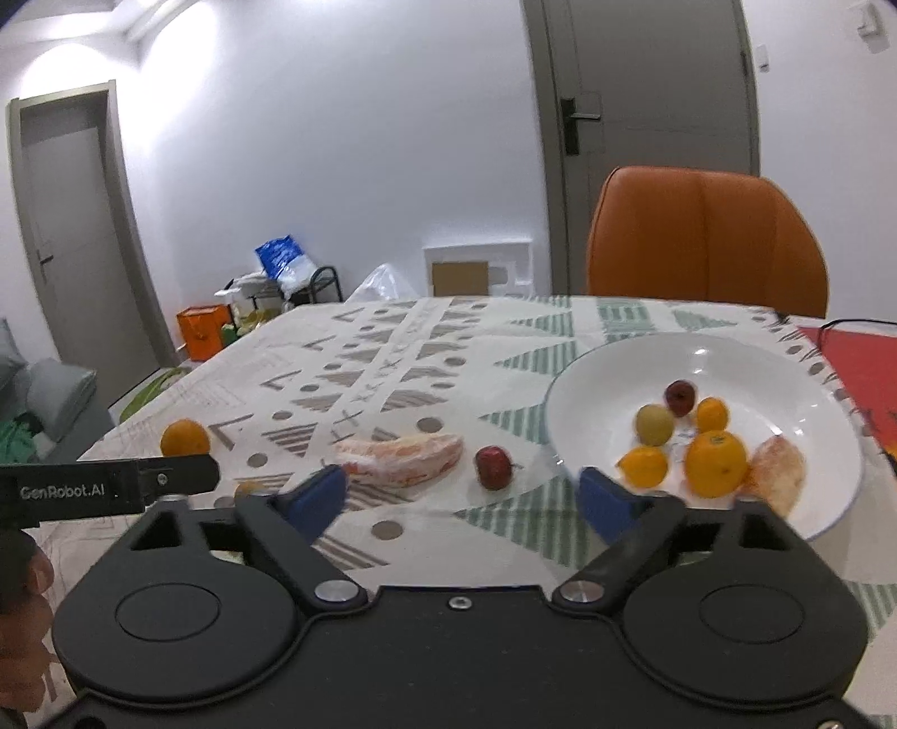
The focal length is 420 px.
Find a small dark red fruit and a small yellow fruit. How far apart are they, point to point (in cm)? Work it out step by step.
Small dark red fruit: at (493, 464), depth ≈ 23.3 cm
Small yellow fruit: at (711, 416), depth ≈ 23.3 cm
Gap in the image plane ≈ 14.4 cm
Depth gap = 23.3 - 23.3 = 0.0 cm
Distance = √(gap in the image plane² + depth gap²) = √(14.4² + 0.0²) = 14.4 cm
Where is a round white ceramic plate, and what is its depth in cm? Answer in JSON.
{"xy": [593, 401], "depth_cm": 26.7}
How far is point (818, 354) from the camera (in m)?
0.28
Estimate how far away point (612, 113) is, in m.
1.29
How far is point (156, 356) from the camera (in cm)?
234.2
